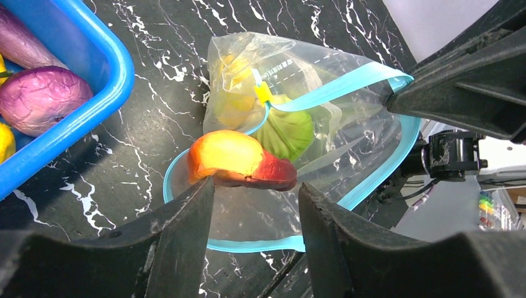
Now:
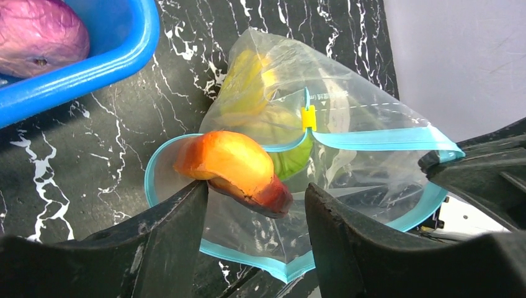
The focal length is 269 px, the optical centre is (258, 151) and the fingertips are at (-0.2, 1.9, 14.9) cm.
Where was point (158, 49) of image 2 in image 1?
[152, 81]
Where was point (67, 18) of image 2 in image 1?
[68, 80]
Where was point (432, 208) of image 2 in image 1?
[412, 141]
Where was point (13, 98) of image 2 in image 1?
[37, 148]
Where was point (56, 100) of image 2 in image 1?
[68, 142]
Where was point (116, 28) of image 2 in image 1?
[103, 74]
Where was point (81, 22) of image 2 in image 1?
[81, 79]
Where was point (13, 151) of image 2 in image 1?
[64, 195]
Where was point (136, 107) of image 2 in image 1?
[148, 134]
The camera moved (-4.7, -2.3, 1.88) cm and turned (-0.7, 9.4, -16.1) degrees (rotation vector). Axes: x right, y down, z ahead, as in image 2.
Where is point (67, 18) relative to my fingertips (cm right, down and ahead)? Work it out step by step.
Match in image 1: (68, 80)
Lens distortion: small
With the camera's turn undone = (68, 80) rotated by (0.7, -9.4, 16.1) degrees = (26, 2)
Parallax in x = 26 - 67 = -41 px
Pixels from centre = 26 - 258 = -232 px
Depth = (focal length * move right - pixels from centre * move ahead) / parallax = (269 * (-4.7) - (-232) * 1.88) / (-41) = (-1264.3 - (-436.16)) / (-41) = -828.14 / (-41) = 20.2 cm
Right of the camera ~ -14.6 cm
Down from the camera ~ -10.2 cm
From the fingertips = (right, down, depth) - fingertips = (-14.6, -10.2, 20.2) - (-0.2, 1.9, 14.9) = (-14.4, -12.1, 5.3) cm
Is that point where the fingertips would close? no
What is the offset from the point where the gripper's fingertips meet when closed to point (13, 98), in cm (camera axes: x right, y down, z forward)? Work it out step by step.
Match in image 1: (37, 148)
Lens distortion: small
With the camera's turn undone = (37, 148) rotated by (0.7, -9.4, 16.1) degrees = (-37, 65)
Parallax in x = -37 - 13 = -50 px
Pixels from centre = -37 - 258 = -295 px
Depth = (focal length * move right - pixels from centre * move ahead) / parallax = (269 * (-4.7) - (-295) * 1.88) / (-50) = (-1264.3 - (-554.6)) / (-50) = -709.7 / (-50) = 14.2 cm
Right of the camera ~ -13.1 cm
Down from the camera ~ -2.8 cm
From the fingertips = (right, down, depth) - fingertips = (-13.1, -2.8, 14.2) - (-0.2, 1.9, 14.9) = (-12.9, -4.7, -0.7) cm
Is that point where the fingertips would close? no
